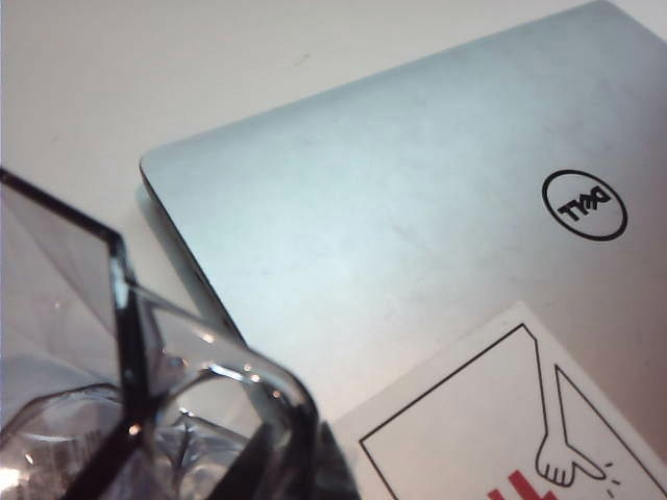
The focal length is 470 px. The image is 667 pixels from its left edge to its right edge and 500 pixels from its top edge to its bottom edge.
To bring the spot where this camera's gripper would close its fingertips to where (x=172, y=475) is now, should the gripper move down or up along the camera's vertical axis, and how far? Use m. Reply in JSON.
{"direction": "down", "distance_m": 0.031}

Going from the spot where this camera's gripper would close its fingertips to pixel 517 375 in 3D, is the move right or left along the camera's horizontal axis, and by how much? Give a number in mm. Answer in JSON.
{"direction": "right", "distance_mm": 71}

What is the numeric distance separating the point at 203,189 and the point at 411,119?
105 mm

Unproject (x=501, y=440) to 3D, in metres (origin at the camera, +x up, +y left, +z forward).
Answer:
(-0.062, -0.052, 0.155)

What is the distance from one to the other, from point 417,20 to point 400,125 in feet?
0.434

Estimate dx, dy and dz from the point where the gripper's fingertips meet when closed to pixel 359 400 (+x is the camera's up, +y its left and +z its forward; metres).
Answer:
(-0.011, -0.015, 0.060)

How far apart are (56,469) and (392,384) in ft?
0.355

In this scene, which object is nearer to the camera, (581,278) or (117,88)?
(581,278)

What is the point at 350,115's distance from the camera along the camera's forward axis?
0.226 m

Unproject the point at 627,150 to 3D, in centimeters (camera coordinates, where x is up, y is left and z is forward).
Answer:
(5.1, -14.6, 24.3)

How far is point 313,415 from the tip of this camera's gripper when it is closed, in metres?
0.057

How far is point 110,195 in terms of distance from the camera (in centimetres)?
20.8

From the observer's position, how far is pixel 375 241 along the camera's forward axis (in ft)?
0.622

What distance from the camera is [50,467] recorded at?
0.482ft

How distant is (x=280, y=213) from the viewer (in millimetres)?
190

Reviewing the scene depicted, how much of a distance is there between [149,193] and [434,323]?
0.410 ft

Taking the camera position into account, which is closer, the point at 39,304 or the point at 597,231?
the point at 39,304

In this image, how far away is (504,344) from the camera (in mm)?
173

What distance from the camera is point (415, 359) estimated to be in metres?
0.165

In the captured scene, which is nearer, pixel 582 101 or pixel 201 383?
pixel 201 383

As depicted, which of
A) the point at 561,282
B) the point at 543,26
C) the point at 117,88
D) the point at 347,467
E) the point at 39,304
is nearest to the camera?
the point at 347,467

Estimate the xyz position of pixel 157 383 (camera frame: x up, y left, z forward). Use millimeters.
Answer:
(-44, 61, 158)

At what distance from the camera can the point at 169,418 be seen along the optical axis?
154 mm

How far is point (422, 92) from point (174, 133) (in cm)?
12.6

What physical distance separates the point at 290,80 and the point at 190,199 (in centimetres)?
11.3

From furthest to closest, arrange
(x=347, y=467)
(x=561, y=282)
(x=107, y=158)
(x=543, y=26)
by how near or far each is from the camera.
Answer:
(x=543, y=26), (x=107, y=158), (x=561, y=282), (x=347, y=467)

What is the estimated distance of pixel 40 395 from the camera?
0.514 feet
